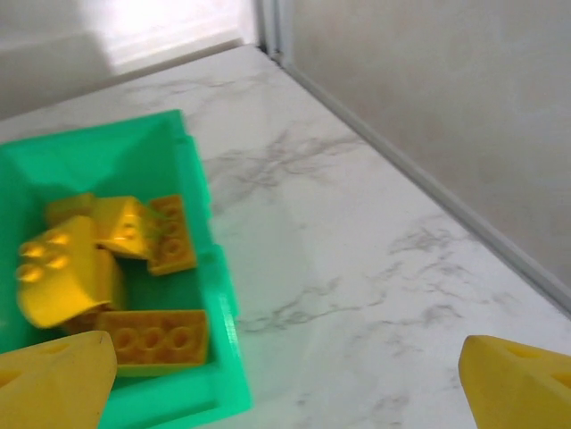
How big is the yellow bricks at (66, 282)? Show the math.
Real span ≈ 5.2 cm
Edge pixels: (46, 231), (79, 315)
Span in the image = √((79 − 46)² + (315 − 231)²) = 90 px
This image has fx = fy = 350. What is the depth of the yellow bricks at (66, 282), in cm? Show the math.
Distance = focal length × real span ÷ span in the image = 350 × 5.2 ÷ 90 = 20.2 cm
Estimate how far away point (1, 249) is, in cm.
18.6
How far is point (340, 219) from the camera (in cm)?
27.4
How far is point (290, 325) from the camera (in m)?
0.221
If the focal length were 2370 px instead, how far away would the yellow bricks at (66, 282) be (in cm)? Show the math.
Distance = focal length × real span ÷ span in the image = 2370 × 5.2 ÷ 90 = 136.9 cm
